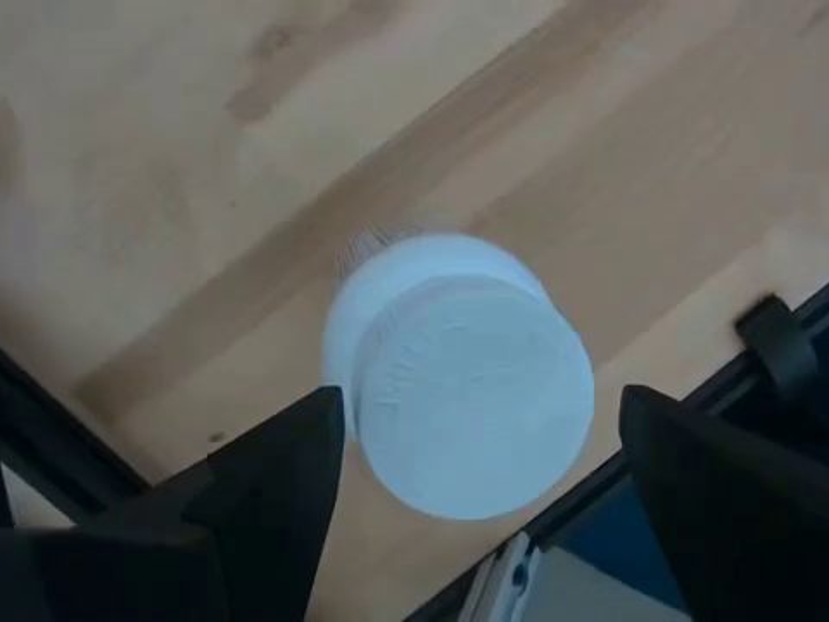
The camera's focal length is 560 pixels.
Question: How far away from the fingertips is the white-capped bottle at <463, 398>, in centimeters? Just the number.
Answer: 0.5

